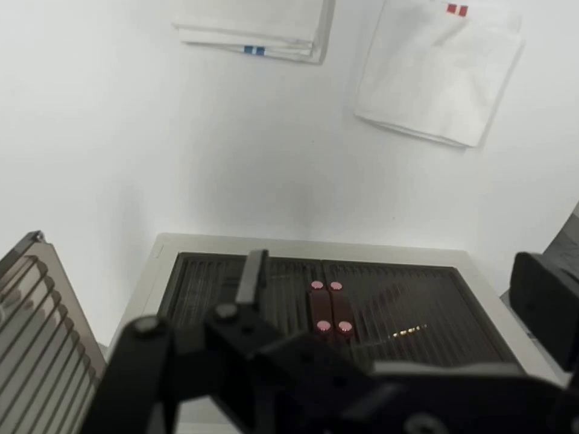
Query: how about the spot at (287, 372), is it farther than 4 centimeters from the camera
A) No
B) Yes
Result: B)
Query: Checking: how far is the spot at (80, 389) from the spot at (201, 247)?
A) 62.9 centimeters
B) 30.4 centimeters
C) 14.7 centimeters
D) 7.1 centimeters
Result: B)
Query: Distance from camera to the spot at (38, 411): does it exceed 60 centimeters?
A) No
B) Yes
Result: A)
Query: what is distance of the spot at (80, 389) to the camera
A) 47.1 centimeters
B) 32.4 centimeters
Result: B)
Query: How long would a straight line from the spot at (488, 156) to the spot at (169, 172) be?
A) 25.5 centimeters
B) 77.0 centimeters
C) 44.3 centimeters
D) 14.7 centimeters
Result: C)
Query: How far does the camera sit from the spot at (488, 156)?
A) 9.0 centimeters
B) 61.0 centimeters
C) 32.3 centimeters
D) 17.1 centimeters
Result: B)
